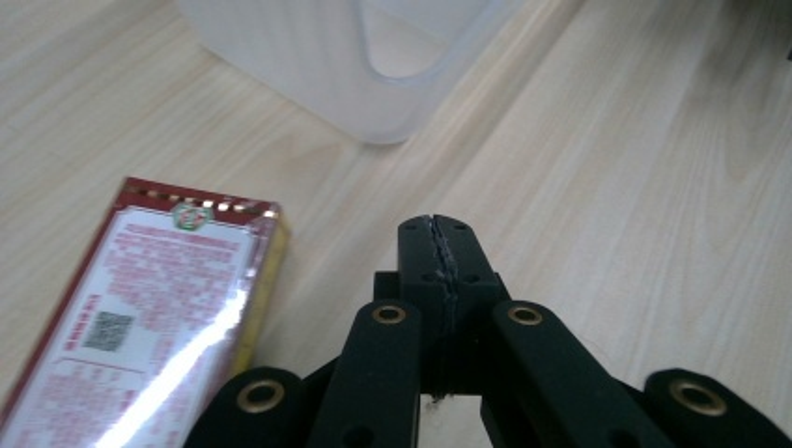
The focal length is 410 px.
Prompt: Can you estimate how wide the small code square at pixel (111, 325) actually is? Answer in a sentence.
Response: The small code square at pixel (111, 325) is roughly 0.010 meters across.

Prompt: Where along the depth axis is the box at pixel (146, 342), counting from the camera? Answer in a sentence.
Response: The camera depth at the box at pixel (146, 342) is 0.118 meters.

